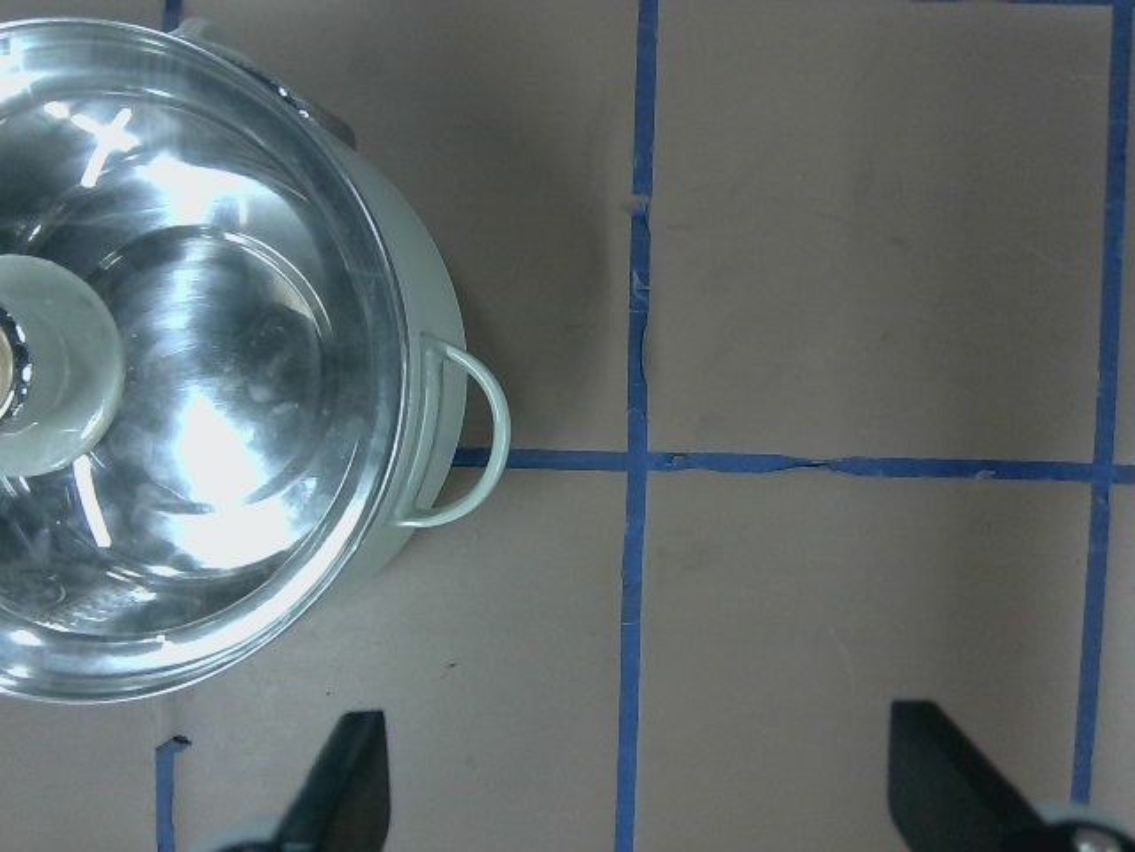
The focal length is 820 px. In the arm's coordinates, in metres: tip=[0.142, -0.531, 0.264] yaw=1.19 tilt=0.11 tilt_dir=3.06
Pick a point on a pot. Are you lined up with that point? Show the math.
Pot: pixel (238, 368)
Spot straight below the gripper: (613, 544)
Offset right in the picture ≈ -0.167 m
Offset up in the picture ≈ 0.089 m
Picture right, in the arm's axes = (cos(yaw), sin(yaw)) = (cos(1.19), sin(1.19)) = (0.372, 0.928)
Picture up, in the arm's axes = (-sin(yaw), cos(yaw)) = (-0.928, 0.372)
Move = offset right × picture right + offset up × picture up = -0.167 × (0.372, 0.928) + 0.089 × (-0.928, 0.372) = (-0.145, -0.122) m
New position = tip + move = (0.142, -0.531) + (-0.145, -0.122) = (-0.003, -0.653) m
Length of the move = √((-0.145)² + (-0.122)²) = 0.189 m
Lined up (within 0.02 m)? 0.189 ≥ 0.02, so no
